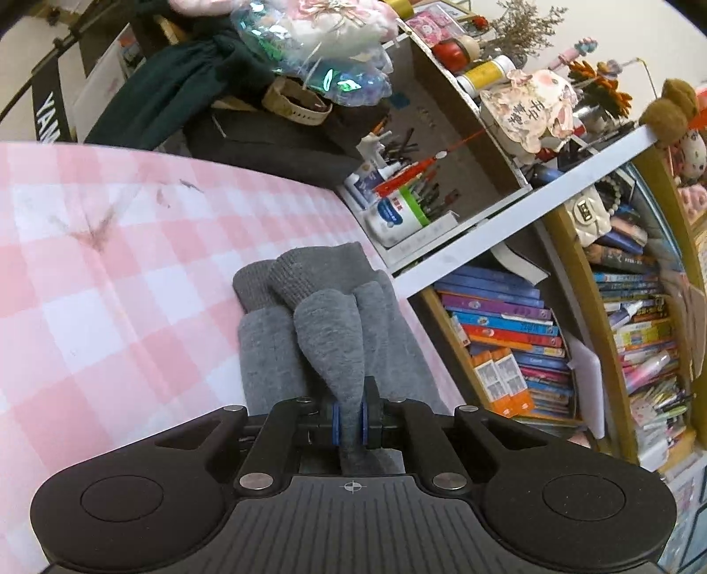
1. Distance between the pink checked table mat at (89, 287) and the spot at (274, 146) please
10.2 inches
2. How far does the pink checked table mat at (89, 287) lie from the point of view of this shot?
3.6 inches
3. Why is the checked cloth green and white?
The checked cloth is actually pink and white, not green and white.
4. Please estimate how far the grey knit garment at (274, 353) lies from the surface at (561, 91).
23.7 inches
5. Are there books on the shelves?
Yes, many books.
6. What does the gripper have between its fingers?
It has a fold of grey knit fabric between its fingers.
